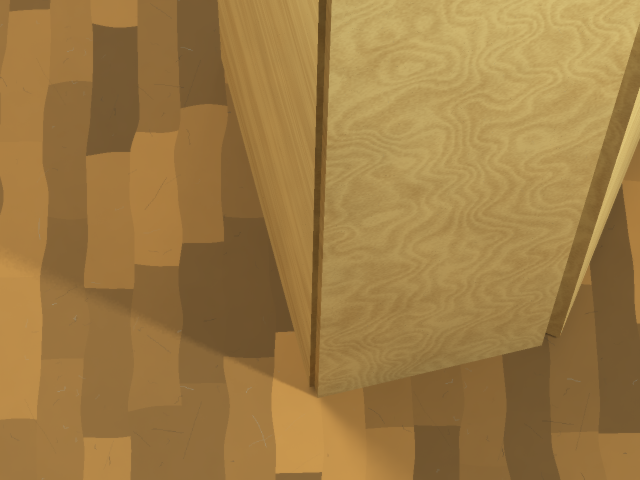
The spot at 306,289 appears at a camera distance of 1.26 m.
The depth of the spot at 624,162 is 1.32 m.
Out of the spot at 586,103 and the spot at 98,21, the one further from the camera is the spot at 98,21.
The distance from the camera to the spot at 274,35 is 1.12 m.
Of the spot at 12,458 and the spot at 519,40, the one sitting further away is the spot at 12,458.
